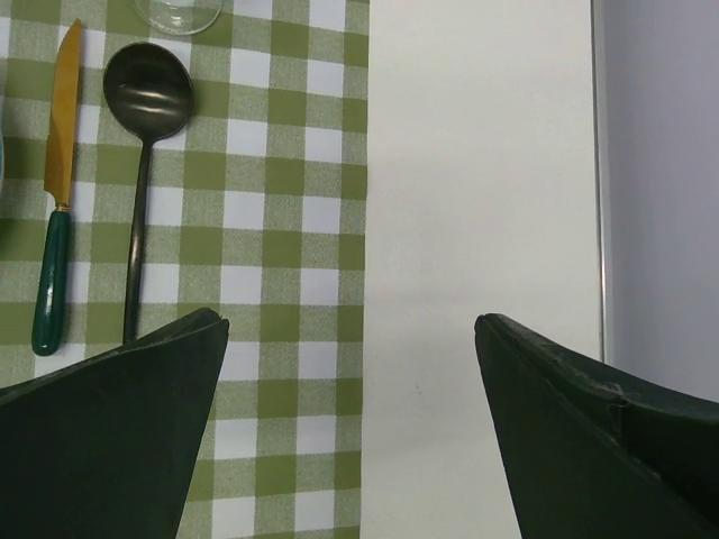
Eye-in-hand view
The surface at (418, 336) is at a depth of 30 centimeters.
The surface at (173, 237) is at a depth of 27 centimeters.
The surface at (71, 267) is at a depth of 26 centimeters.
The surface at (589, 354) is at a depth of 34 centimeters.
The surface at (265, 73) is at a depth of 29 centimeters.
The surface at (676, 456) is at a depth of 6 centimeters.
